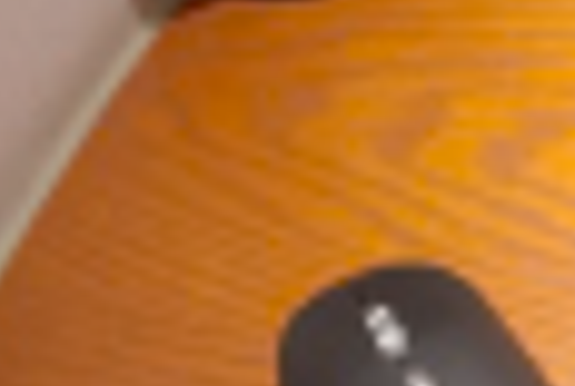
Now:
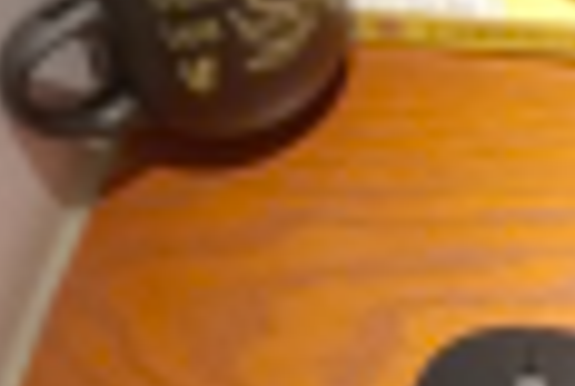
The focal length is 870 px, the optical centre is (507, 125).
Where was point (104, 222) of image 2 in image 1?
[172, 38]
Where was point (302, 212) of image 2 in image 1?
[361, 28]
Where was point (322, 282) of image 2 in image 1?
[377, 75]
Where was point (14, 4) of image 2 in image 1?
out of view
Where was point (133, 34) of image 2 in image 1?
out of view
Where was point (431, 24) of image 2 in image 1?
out of view
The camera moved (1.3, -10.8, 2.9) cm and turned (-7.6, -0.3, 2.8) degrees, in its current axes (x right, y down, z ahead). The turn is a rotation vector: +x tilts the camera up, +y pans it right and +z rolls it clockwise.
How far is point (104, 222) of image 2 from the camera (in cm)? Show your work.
Match in image 1: (172, 38)
Lens distortion: too large to triangulate
Depth ≈ 29.4 cm
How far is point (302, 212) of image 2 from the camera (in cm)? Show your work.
Match in image 1: (361, 28)
Lens distortion: small
Corrected for the turn = (361, 28) rotated by (7.6, 0.3, -2.8) degrees = (355, -84)
Shift in y = -84 - 212 = -296 px
Pixels from centre = -84 - 125 = -209 px
Depth = (focal length · move down - pixels from centre · move ahead) / shift = (870 · (-10.8) - (-209) · 2.9) / (-296) = (-9396 - (-606.1)) / (-296) = -8789.9 / (-296) = 29.7 cm
